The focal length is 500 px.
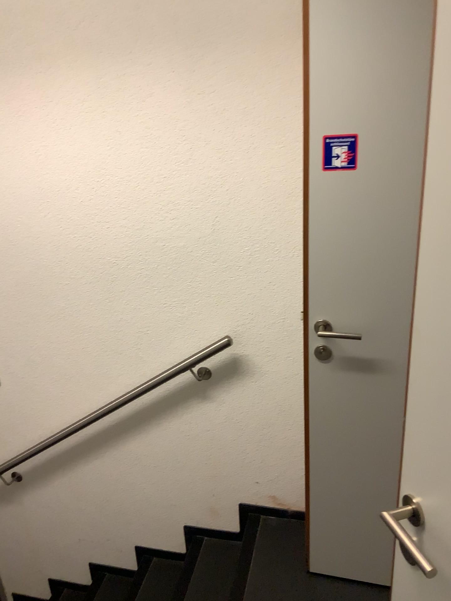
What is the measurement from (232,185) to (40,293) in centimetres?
93

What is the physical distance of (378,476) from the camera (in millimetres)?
1647

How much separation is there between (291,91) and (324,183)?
358 mm

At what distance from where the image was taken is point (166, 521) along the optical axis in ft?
7.62

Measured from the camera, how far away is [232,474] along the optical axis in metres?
2.13

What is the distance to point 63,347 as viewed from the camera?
2.11 meters

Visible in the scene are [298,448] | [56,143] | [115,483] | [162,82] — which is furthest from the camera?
[115,483]

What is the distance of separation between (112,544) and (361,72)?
2.34 metres

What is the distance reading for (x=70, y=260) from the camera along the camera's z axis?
6.39ft

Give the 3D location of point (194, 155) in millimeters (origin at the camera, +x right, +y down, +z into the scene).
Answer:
(-100, -472, 1697)

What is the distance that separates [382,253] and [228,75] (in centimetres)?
75

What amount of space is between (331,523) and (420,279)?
4.43ft

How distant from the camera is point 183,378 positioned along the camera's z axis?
2010 millimetres

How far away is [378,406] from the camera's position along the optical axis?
1.56 metres

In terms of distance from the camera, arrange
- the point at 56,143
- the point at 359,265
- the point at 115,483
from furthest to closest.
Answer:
the point at 115,483 > the point at 56,143 > the point at 359,265

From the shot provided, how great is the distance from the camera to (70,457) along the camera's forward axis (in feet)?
7.60

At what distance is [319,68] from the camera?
1271mm

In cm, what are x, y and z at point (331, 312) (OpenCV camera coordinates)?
(32, 5, 149)

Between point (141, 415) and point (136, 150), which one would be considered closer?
point (136, 150)

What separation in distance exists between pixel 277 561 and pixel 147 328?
1033 millimetres

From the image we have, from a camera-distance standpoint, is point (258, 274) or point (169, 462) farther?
point (169, 462)

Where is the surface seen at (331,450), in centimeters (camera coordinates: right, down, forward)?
(35, 52, 166)

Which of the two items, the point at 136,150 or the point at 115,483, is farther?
the point at 115,483
